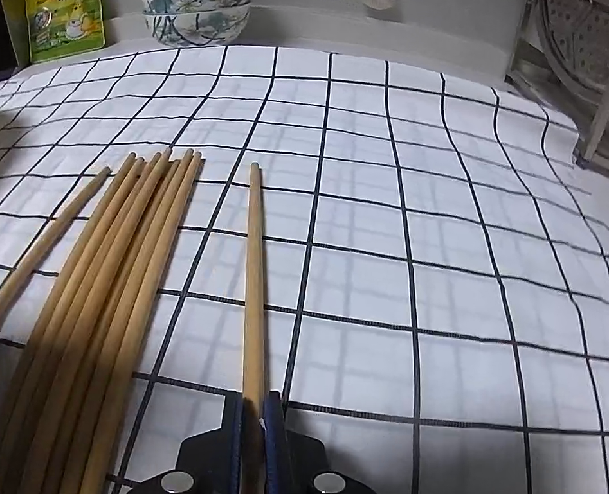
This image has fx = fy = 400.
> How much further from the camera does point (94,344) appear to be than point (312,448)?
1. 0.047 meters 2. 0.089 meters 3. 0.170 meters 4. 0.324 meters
1
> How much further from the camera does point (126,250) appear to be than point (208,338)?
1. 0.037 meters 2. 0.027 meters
2
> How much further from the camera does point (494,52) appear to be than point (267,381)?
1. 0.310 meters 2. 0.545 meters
1
